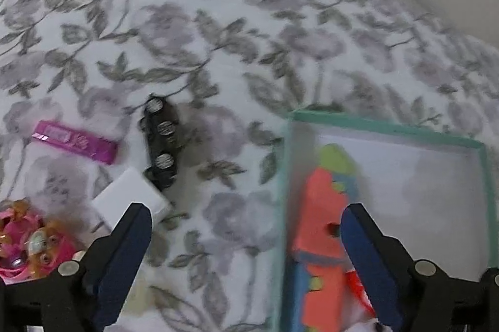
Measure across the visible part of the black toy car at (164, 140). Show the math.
Actual span ≈ 2.5 cm
Edge pixels: (146, 143), (180, 139)
Apparent span = √((180 - 146)² + (143 - 139)²) = 34 px
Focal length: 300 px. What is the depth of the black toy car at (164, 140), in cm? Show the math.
Distance = focal length · actual span / apparent span = 300 · 2.5 / 34 = 22.1 cm
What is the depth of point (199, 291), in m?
0.191
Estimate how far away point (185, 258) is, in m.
0.200
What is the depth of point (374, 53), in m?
0.310
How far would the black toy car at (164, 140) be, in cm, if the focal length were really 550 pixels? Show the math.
Distance = focal length · actual span / apparent span = 550 · 2.5 / 34 = 40.4 cm
